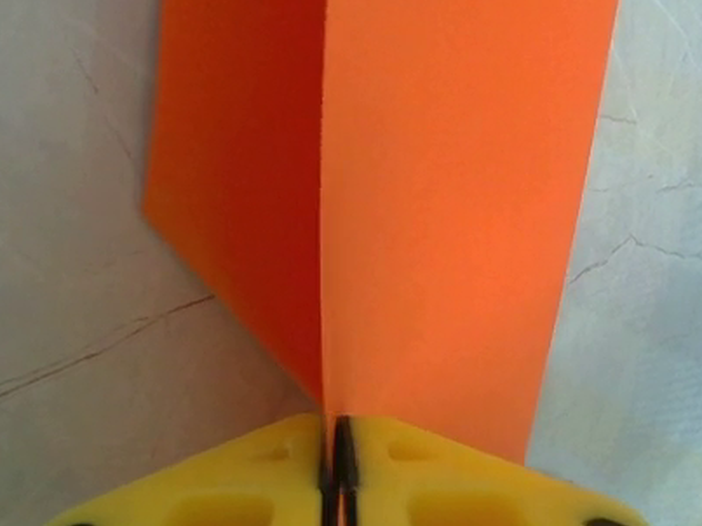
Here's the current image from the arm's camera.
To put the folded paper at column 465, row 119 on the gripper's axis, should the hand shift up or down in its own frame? Up.
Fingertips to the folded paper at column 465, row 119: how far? 59 millimeters.
